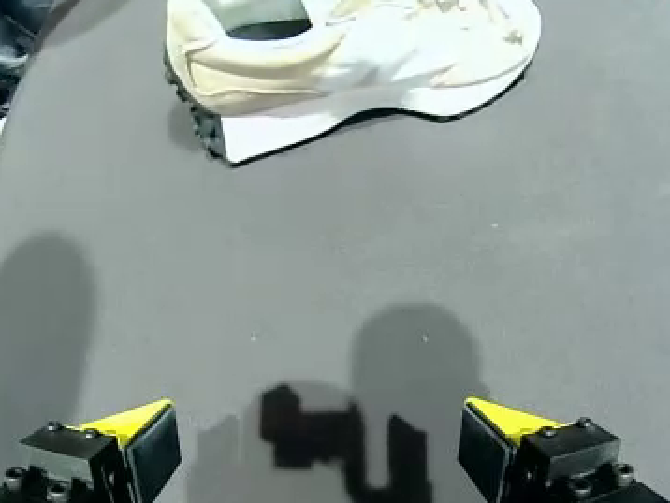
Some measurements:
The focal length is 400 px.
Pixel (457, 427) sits 20.1 centimeters from the camera.
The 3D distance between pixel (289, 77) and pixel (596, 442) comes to 22.1 centimeters.
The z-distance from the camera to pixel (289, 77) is 21.3 centimeters.
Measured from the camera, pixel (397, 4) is 19.7 centimeters away.
